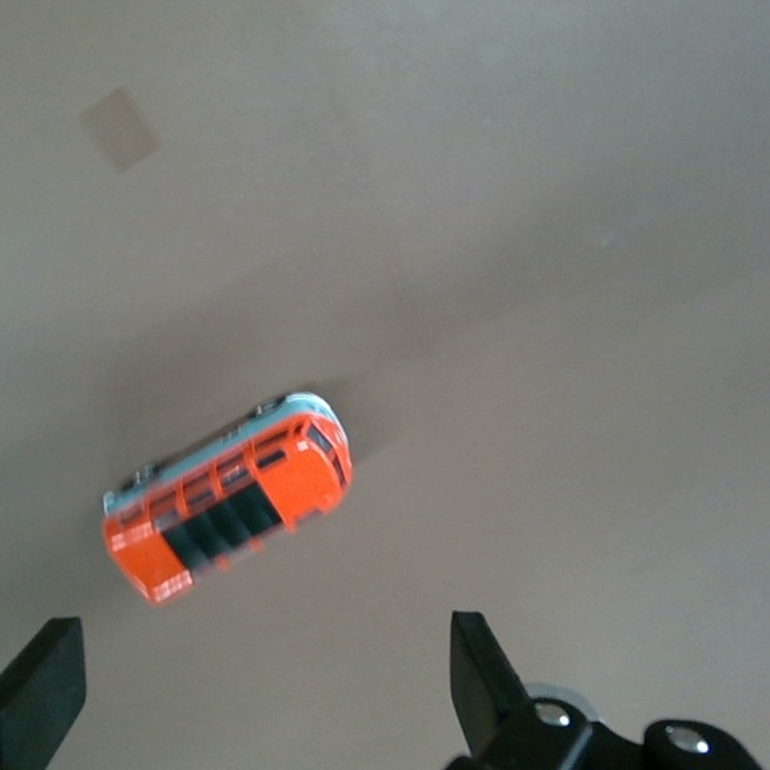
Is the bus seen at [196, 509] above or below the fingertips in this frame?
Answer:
above
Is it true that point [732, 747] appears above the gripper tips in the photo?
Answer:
no
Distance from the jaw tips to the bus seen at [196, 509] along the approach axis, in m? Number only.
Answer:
0.117
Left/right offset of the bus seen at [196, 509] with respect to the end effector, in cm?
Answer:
left 4.1
